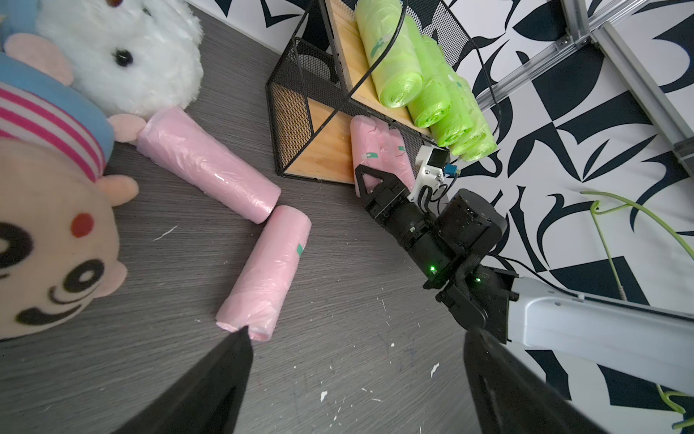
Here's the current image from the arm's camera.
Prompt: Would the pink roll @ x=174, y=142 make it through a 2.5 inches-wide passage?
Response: Yes.

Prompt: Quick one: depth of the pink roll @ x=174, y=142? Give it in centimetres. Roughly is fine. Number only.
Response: 23

